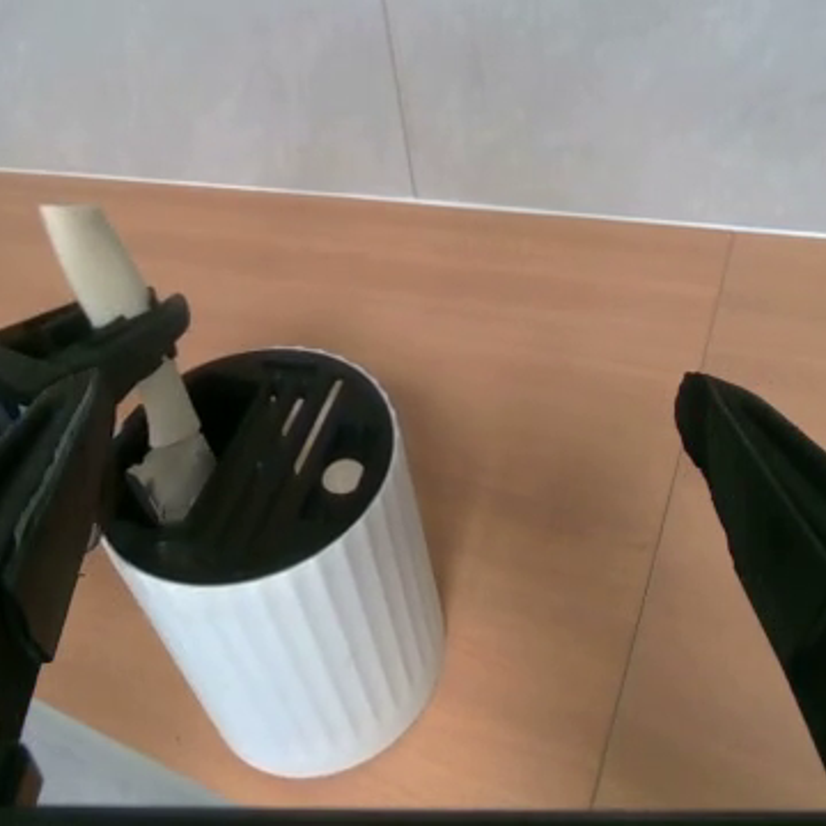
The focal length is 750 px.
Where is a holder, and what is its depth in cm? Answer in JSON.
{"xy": [281, 599], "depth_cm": 32.6}
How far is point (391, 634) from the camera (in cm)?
37.7
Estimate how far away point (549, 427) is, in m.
0.59
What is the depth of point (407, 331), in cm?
70.1
